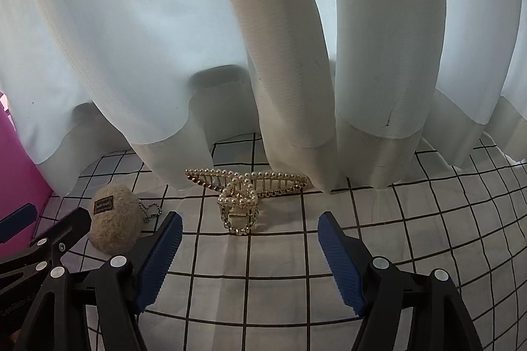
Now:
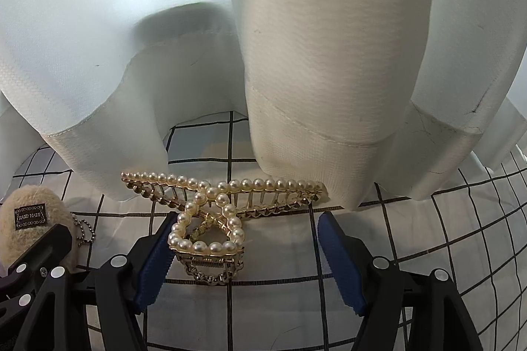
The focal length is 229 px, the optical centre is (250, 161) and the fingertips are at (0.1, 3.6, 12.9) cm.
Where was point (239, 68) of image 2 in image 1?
[255, 107]
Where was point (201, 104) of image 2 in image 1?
[233, 128]
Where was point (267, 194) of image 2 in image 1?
[273, 181]
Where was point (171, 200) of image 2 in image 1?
[216, 186]
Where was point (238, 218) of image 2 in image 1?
[256, 196]
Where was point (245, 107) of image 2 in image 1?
[260, 131]
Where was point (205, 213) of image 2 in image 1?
[236, 193]
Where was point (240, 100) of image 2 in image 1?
[257, 127]
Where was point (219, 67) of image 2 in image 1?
[244, 106]
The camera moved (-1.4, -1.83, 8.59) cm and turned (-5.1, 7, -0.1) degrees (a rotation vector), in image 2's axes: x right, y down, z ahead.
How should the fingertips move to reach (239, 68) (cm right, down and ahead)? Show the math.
Match in image 1: (255, 107)
Lens distortion: too large to triangulate
Depth ≈ 14.0 cm
Right of the camera ≈ -0.7 cm
Down from the camera ≈ -6.0 cm
Offset = (right, down, depth) - fingertips = (-0.7, -6.0, 14.0) - (0.1, 3.6, 12.9) = (-0.8, -9.6, 1.1) cm
Between the fingers? no
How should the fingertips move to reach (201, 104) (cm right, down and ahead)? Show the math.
Match in image 1: (233, 128)
Lens distortion: small
With the camera's turn undone = (233, 128) rotated by (5.1, -7, 0.1) degrees = (204, 106)
Parallax in x = 204 - 201 = 3 px, too small to triangulate
Depth ≈ 16.0 cm
Right of the camera ≈ -3.6 cm
Down from the camera ≈ -4.1 cm
Offset = (right, down, depth) - fingertips = (-3.6, -4.1, 16.0) - (0.1, 3.6, 12.9) = (-3.7, -7.7, 3.1) cm
Between the fingers? no
